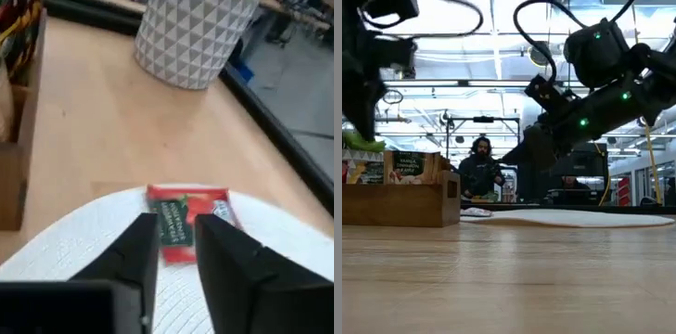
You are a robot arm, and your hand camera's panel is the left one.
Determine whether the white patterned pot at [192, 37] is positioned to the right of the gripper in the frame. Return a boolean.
True
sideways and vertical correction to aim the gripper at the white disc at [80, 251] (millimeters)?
51 left, 55 down
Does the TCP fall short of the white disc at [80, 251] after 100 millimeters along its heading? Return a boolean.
False
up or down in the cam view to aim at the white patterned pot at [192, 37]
up
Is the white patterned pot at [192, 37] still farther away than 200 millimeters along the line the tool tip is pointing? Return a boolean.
True
